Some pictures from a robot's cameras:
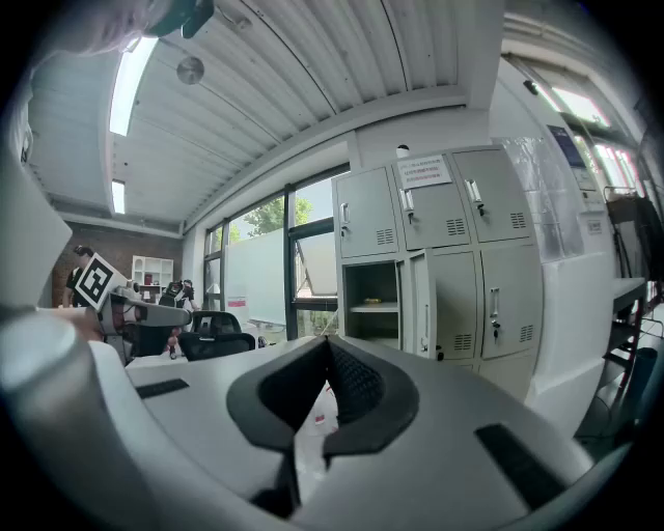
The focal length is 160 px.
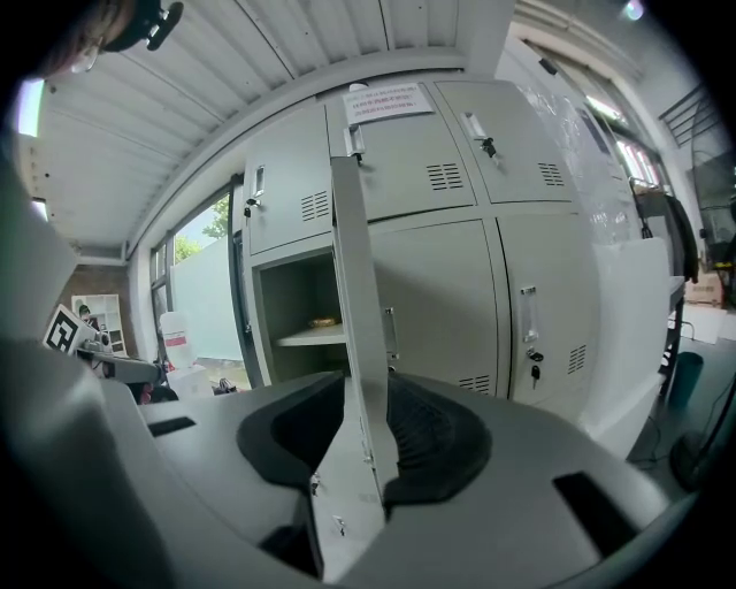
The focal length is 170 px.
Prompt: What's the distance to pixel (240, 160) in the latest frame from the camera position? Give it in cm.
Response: Approximately 114.8 cm.

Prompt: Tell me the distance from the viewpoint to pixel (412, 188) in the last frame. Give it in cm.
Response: Looks like 31.9 cm.

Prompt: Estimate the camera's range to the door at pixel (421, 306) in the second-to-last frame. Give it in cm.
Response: The camera is 42.2 cm from the door at pixel (421, 306) in the second-to-last frame.

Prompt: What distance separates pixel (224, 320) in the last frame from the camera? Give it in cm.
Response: Approximately 144.3 cm.

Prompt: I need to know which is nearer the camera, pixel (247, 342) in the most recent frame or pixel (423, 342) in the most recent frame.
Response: The nearer one is pixel (423, 342) in the most recent frame.

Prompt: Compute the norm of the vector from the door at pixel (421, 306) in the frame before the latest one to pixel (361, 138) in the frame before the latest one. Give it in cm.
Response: roughly 153.2 cm

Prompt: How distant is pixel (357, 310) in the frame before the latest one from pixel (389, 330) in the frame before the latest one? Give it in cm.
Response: Close to 41.2 cm.

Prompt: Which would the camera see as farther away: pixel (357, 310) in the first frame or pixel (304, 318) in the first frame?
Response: I think pixel (304, 318) in the first frame.

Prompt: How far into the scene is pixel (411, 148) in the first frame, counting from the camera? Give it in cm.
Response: About 102.6 cm from the camera.

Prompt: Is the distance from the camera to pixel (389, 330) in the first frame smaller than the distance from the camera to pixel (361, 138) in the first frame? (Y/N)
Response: Y

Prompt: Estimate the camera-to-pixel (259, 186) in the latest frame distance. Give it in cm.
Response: The camera is 40.5 cm from pixel (259, 186) in the latest frame.

